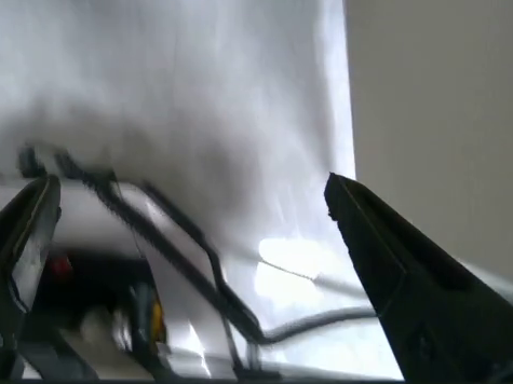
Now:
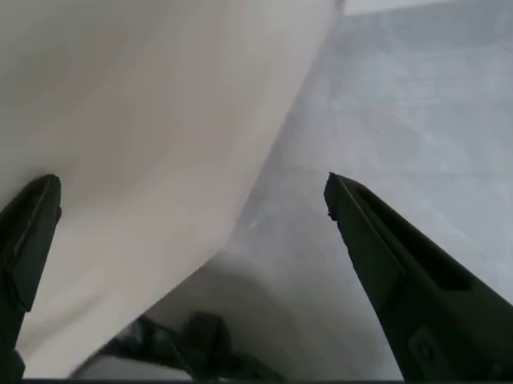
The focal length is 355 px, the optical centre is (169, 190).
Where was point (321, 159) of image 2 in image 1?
[298, 104]
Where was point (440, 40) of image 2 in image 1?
out of view
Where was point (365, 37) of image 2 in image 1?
out of view
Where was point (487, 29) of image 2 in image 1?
out of view
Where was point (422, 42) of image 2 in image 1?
out of view
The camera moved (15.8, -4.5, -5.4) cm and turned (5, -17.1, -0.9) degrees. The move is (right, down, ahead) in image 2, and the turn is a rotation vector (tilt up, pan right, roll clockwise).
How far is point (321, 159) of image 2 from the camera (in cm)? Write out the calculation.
In image 1: (298, 104)
Lens distortion: small
With the camera's turn undone = (298, 104) rotated by (-5, 17.1, 0.9) degrees = (434, 128)
Disparity in x = 434 - 321 = 113 px
Pixels from centre = 434 - 169 = 265 px
Depth = (focal length * move right - pixels from centre * move ahead) / disparity = (355 * 15.8 - 265 * (-5.4)) / 113 = (5609 - (-1431)) / 113 = 7040 / 113 = 62.3 cm
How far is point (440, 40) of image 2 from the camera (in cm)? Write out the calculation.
In image 1: out of view, so can't triangulate
Depth by eye ~ 52.9 cm
